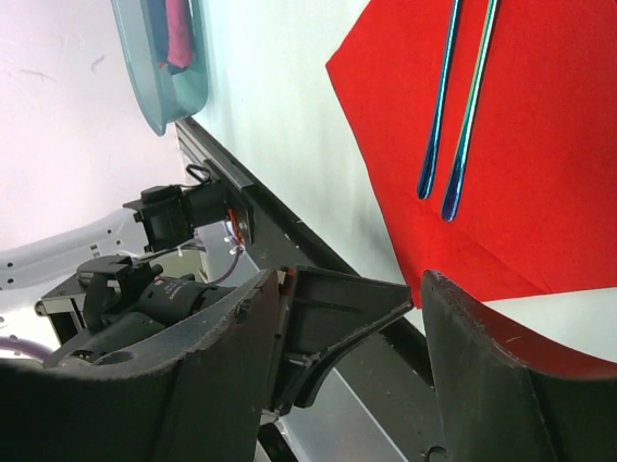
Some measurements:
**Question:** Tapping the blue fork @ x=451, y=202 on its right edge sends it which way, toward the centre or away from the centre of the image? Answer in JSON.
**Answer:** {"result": "toward the centre"}

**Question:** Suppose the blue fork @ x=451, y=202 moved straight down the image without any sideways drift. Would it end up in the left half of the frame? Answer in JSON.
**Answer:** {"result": "no"}

